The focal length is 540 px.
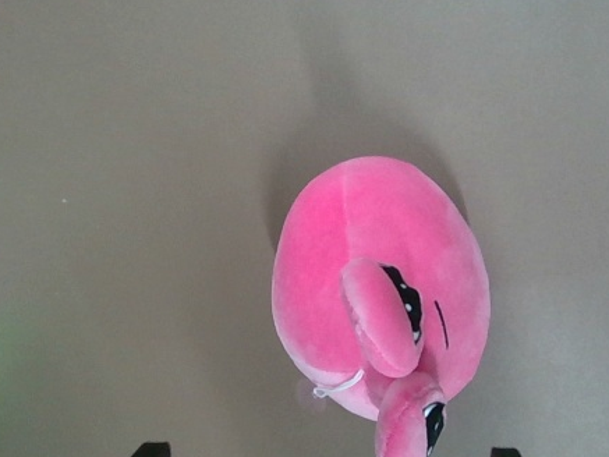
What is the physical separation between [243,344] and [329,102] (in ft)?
0.75

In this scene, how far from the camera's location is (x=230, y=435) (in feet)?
1.73

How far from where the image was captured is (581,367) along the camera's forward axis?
0.42 meters

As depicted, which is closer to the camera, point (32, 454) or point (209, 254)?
point (209, 254)

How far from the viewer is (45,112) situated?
489 millimetres

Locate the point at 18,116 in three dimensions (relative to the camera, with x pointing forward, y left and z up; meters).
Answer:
(0.497, 0.241, 0.094)

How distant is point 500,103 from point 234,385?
1.119ft

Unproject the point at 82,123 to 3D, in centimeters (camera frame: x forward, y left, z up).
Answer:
(48.2, 18.3, 8.7)

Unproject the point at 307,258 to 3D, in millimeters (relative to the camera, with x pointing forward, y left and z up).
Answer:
(343, -2, -19)

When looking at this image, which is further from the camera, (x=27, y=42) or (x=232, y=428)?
(x=232, y=428)

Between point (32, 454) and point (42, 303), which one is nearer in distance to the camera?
point (42, 303)

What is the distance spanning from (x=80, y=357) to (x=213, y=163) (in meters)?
0.25

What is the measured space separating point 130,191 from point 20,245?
13.2 centimetres

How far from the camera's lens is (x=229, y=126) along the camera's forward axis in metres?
0.45

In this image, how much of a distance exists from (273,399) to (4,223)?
296 mm

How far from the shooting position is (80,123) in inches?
19.01

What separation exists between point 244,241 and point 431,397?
0.768 feet

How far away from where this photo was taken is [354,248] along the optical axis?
0.32 m

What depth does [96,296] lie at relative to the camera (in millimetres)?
524

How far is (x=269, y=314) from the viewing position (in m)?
0.48

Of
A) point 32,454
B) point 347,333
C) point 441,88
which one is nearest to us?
point 347,333

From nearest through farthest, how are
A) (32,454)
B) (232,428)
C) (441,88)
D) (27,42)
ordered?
1. (441,88)
2. (27,42)
3. (232,428)
4. (32,454)

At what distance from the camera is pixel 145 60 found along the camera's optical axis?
454 mm
